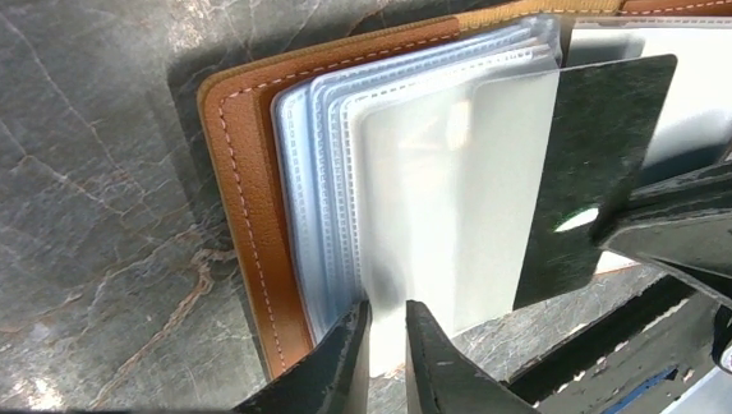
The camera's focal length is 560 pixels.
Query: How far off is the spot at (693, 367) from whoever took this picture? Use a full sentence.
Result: Relative to the camera, the spot at (693, 367) sits at a depth of 0.355 metres.
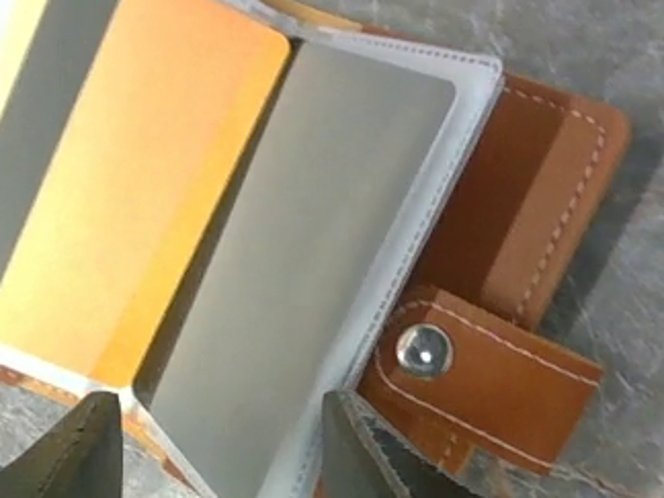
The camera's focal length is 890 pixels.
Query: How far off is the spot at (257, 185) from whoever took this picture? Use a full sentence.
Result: Relative to the camera, the spot at (257, 185) sits at a depth of 0.170 metres.
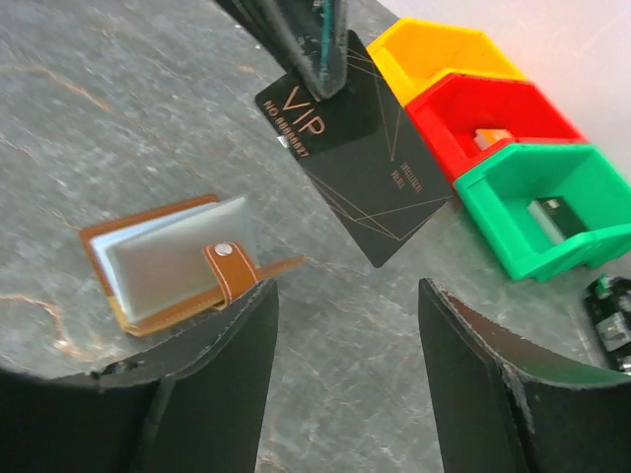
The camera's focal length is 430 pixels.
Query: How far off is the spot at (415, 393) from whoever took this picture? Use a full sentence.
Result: Relative to the camera, the spot at (415, 393) sits at a depth of 0.304 metres.
